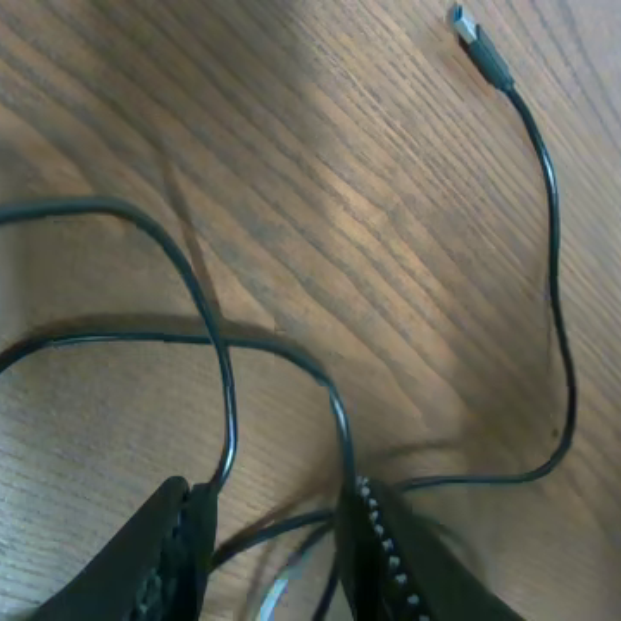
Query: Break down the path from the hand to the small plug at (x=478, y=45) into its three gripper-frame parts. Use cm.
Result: Looks like 9.3 centimeters to the right, 6.9 centimeters up and 21.6 centimeters forward.
